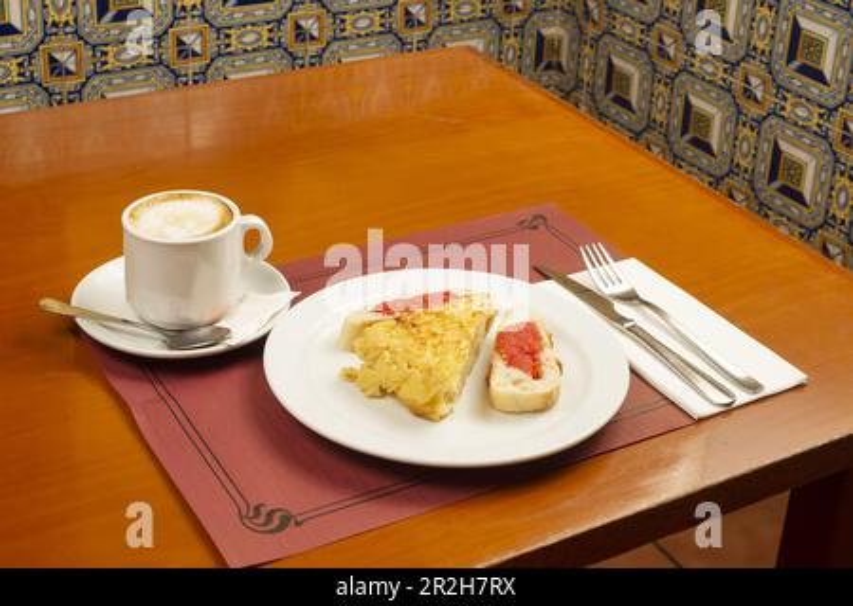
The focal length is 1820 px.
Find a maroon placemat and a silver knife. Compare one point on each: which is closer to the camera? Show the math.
Maroon placemat: at (304, 468), depth ~ 117.1 cm
Silver knife: at (649, 341), depth ~ 129.1 cm
Comparison: 117.1 < 129.1
Closer to the camera: maroon placemat
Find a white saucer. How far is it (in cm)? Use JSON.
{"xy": [137, 341], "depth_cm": 127.4}
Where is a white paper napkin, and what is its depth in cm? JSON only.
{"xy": [704, 332], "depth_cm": 131.0}
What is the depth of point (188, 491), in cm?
114.5
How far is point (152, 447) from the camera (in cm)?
118.5
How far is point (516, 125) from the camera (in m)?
1.663
